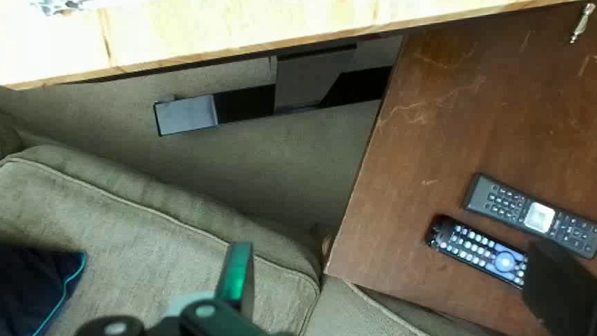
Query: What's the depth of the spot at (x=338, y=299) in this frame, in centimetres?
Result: 79.0 centimetres.
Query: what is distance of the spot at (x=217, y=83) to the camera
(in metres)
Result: 1.170 metres.
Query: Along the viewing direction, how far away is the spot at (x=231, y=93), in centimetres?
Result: 113.2 centimetres.
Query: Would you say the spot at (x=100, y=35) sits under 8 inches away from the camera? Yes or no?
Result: No.
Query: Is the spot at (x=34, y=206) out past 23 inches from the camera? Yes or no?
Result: Yes.
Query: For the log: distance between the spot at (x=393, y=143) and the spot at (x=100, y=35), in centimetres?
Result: 39.6 centimetres.
